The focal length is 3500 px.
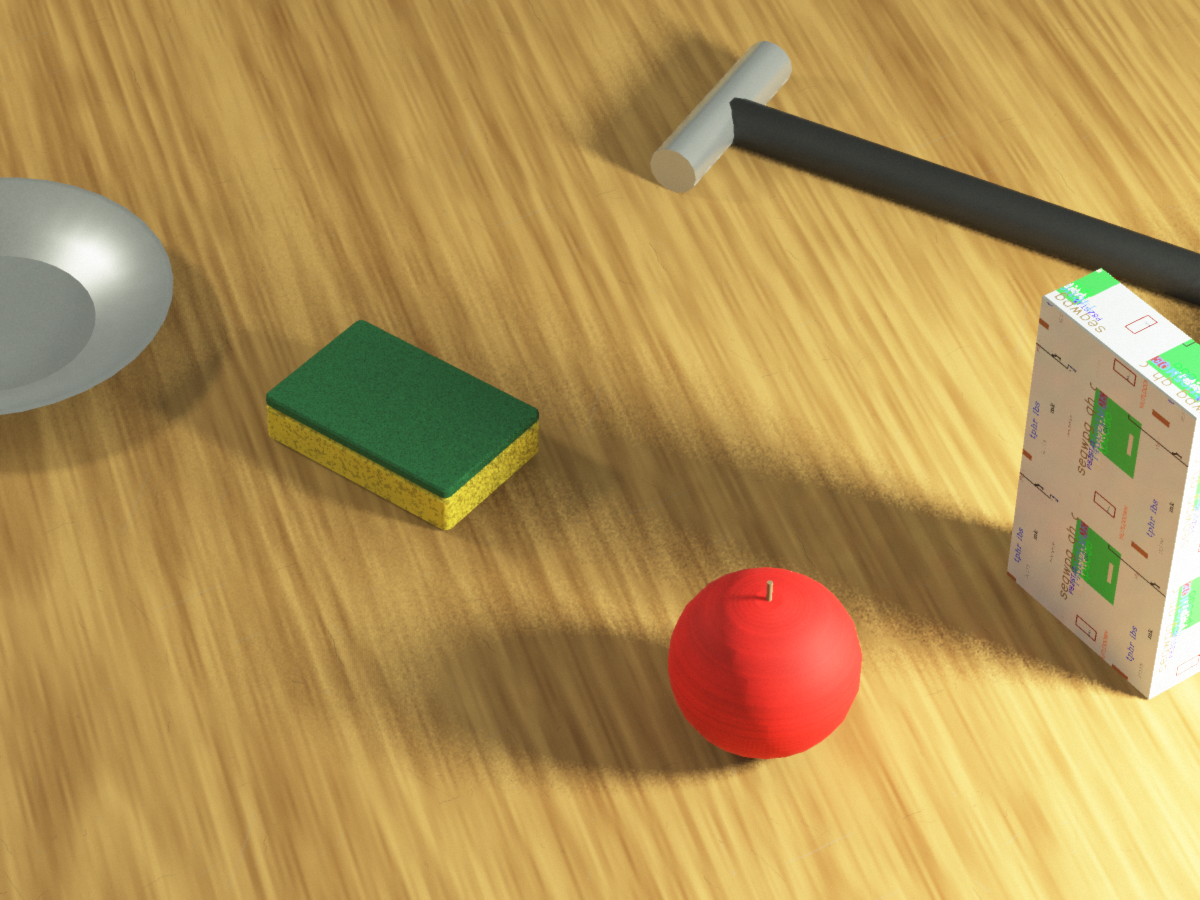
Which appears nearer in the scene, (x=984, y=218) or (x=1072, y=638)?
(x=1072, y=638)

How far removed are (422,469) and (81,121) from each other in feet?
1.17

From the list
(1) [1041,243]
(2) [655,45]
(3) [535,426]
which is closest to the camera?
(3) [535,426]

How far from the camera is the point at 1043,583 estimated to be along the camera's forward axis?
1593 mm

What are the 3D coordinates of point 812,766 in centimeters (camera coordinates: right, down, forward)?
(9.3, 13.8, 152.8)

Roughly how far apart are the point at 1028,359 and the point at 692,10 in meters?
0.33

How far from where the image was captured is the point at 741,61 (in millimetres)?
1869

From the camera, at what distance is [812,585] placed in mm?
1509

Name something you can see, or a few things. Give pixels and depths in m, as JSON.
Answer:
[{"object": "sponge", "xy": [403, 424], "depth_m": 1.648}, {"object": "box", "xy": [1113, 481], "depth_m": 1.514}]

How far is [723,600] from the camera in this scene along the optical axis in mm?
1498

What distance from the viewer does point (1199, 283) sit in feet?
5.72

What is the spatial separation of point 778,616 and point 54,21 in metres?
0.66

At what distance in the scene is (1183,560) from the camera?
150.6cm

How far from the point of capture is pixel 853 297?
1763 millimetres

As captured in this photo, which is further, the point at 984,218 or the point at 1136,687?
the point at 984,218

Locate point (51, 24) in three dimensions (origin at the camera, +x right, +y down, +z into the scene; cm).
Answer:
(-30.2, -23.4, 192.8)

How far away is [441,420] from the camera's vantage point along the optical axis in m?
1.65

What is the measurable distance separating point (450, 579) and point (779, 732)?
0.20m
